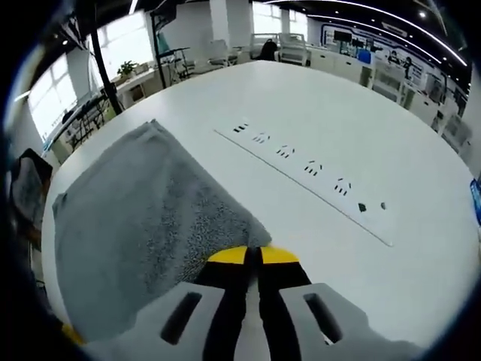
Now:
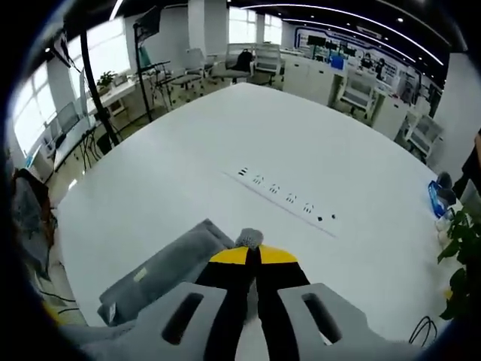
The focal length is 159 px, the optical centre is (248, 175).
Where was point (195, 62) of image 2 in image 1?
[218, 53]
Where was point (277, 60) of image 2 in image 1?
[303, 51]
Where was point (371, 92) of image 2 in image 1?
[400, 87]
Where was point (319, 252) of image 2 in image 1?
[358, 271]
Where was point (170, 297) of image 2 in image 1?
on the gripper
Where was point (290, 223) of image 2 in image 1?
[309, 211]
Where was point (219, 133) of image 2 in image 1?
[223, 95]
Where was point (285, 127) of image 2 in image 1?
[307, 92]
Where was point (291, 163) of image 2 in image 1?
[315, 125]
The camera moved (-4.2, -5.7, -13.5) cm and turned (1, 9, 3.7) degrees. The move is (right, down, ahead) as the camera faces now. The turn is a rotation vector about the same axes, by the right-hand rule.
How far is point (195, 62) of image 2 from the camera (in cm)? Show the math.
Same point in image 1: (218, 53)
Lens distortion: too large to triangulate
Estimated depth ≈ 252.5 cm
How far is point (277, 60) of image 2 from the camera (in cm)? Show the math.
Same point in image 1: (303, 51)
Lens distortion: too large to triangulate
Estimated depth ≈ 203.0 cm
